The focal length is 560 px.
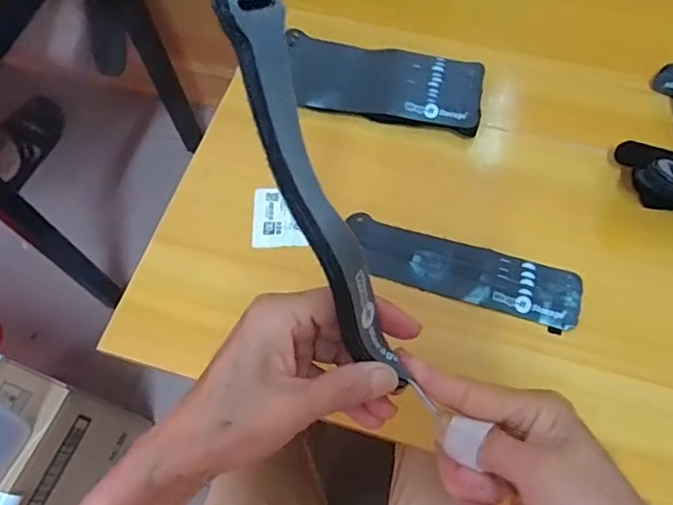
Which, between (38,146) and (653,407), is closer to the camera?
(653,407)

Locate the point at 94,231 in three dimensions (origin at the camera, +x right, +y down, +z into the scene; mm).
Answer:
(-498, -44, 1169)

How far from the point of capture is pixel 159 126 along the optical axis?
1175 mm

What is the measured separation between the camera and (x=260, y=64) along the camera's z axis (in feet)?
0.73

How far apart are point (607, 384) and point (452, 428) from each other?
201mm

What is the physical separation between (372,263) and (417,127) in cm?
14.6

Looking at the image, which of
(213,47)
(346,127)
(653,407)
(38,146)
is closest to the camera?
(653,407)

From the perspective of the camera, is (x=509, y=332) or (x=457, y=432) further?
(x=509, y=332)

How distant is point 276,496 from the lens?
0.52 meters

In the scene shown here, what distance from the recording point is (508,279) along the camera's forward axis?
45.5 centimetres

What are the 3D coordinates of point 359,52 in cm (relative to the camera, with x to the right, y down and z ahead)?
(2.2, -19.6, 54.9)

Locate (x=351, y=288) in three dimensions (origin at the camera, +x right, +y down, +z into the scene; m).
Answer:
(0.007, 0.016, 0.259)

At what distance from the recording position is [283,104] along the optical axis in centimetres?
23.5

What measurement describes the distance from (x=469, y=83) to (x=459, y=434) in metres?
0.37

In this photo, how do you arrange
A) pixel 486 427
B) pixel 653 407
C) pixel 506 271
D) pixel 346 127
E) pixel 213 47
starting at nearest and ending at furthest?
1. pixel 486 427
2. pixel 653 407
3. pixel 506 271
4. pixel 346 127
5. pixel 213 47

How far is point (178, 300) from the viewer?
48.3 cm

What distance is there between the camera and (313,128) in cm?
50.9

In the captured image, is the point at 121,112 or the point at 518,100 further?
the point at 121,112

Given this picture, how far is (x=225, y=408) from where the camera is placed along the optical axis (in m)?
0.25

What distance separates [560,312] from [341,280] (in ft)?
0.84

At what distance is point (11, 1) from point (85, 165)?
59.0cm

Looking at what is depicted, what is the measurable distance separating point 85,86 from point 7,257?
384 millimetres

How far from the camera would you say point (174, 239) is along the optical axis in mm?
486
